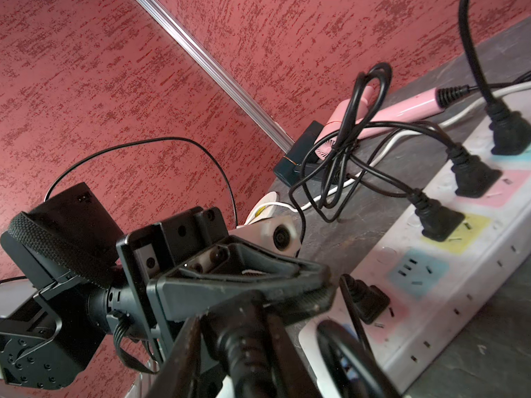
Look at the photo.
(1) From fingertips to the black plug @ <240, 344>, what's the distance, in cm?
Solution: 2.1cm
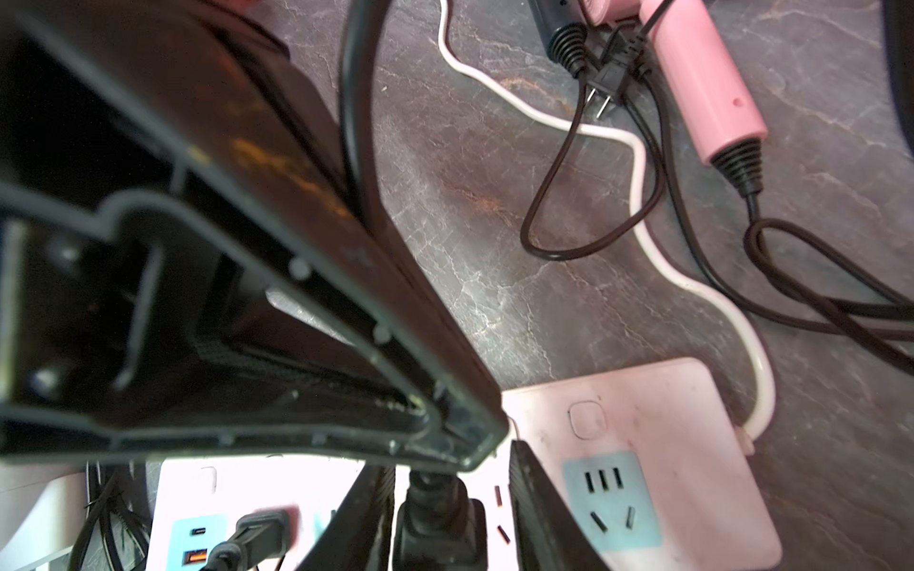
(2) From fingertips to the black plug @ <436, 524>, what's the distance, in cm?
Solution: 2.1cm
